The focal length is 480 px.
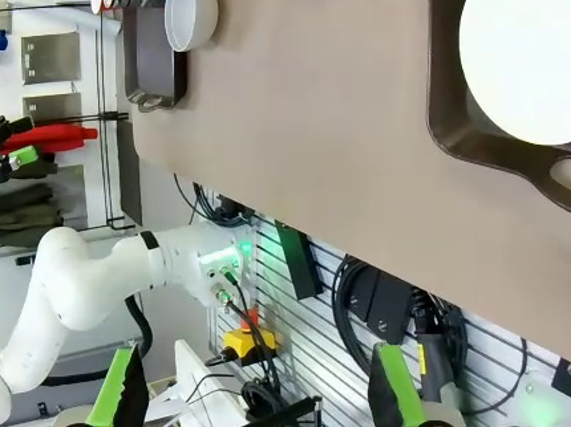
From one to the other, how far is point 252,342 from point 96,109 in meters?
3.289

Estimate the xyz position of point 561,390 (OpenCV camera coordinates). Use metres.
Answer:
(0.299, 0.185, 0.434)

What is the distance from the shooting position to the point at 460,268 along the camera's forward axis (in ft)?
1.235

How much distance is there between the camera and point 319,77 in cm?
48.7

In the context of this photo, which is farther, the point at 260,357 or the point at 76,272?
the point at 260,357

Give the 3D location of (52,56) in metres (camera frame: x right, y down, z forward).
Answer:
(-1.776, -1.237, 3.286)

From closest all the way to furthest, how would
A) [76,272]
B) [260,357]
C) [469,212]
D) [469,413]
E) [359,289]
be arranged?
[469,212] < [469,413] < [359,289] < [76,272] < [260,357]

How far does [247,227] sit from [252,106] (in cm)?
38.0

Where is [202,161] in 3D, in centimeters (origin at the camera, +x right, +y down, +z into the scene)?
(-13.2, -8.4, 75.8)

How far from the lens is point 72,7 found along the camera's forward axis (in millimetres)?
3245

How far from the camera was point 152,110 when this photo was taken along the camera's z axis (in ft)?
3.037

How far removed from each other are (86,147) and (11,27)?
1.185 metres

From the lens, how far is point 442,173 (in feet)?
1.241

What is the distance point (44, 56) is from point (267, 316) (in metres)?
3.248

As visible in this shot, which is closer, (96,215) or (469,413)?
(469,413)

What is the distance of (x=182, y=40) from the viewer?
66.7 cm

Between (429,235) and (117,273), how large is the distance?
24.34 inches

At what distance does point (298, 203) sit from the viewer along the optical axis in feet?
1.824

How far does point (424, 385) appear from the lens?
56.0 centimetres

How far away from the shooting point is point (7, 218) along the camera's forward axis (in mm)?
3363

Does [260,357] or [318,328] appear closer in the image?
[318,328]

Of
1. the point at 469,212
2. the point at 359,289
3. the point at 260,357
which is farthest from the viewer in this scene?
the point at 260,357

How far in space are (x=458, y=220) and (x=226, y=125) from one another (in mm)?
394
